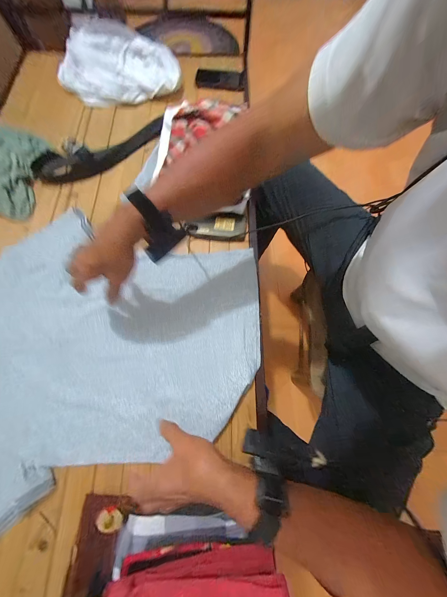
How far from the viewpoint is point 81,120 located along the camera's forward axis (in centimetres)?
68.1

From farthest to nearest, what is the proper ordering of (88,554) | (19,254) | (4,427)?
(19,254) > (4,427) > (88,554)

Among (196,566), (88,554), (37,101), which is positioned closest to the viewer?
(196,566)

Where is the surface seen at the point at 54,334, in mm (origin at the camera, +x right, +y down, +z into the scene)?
(-357, 77, 428)

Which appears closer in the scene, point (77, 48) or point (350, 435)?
point (350, 435)

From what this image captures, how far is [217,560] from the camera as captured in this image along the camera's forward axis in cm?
27.1

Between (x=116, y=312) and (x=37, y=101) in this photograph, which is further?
(x=37, y=101)

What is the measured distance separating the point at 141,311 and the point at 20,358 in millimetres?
253

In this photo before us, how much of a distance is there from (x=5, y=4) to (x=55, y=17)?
0.483 ft

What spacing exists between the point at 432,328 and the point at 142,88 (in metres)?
0.925

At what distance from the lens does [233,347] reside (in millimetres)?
426

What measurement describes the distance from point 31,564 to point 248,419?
41.9 centimetres

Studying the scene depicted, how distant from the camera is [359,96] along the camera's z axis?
177mm

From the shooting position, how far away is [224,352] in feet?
1.389

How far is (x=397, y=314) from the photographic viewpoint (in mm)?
233

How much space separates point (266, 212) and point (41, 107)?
0.821m

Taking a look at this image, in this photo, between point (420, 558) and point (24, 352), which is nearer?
point (420, 558)

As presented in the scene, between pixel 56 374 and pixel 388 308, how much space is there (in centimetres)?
57.9

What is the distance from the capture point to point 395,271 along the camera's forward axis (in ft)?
0.714

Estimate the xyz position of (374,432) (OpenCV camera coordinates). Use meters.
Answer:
(0.273, 0.241, 0.364)

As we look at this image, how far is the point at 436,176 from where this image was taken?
165 millimetres

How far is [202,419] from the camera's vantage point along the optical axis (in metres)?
0.377

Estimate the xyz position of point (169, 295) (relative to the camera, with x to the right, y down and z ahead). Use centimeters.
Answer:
(-12.4, -0.6, 45.8)
